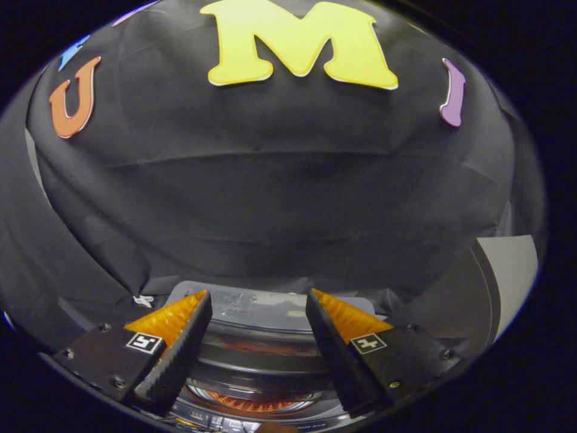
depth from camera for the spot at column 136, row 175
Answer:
Approx. 0.322 m
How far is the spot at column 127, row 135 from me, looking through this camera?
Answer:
Approx. 0.248 m
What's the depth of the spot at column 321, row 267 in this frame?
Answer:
Approx. 0.527 m
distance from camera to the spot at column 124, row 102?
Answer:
Approx. 0.194 m
